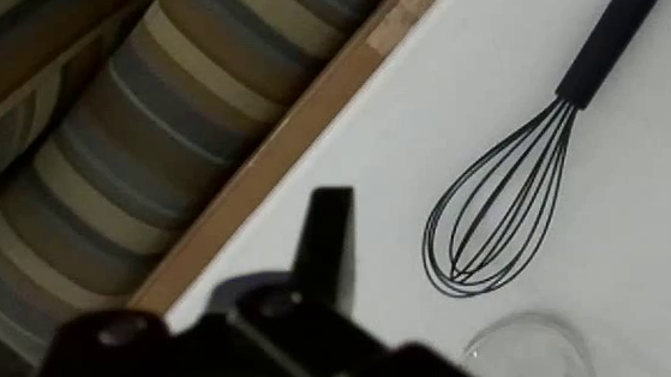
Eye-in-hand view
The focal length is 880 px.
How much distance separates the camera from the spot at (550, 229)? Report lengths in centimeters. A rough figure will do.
58 cm
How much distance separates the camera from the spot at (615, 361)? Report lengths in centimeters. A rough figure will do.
59 cm
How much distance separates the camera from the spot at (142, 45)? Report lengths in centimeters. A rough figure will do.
66 cm
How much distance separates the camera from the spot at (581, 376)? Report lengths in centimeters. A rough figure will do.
59 cm
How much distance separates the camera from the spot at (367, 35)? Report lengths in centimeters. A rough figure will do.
60 cm
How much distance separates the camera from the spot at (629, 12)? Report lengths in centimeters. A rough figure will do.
51 cm
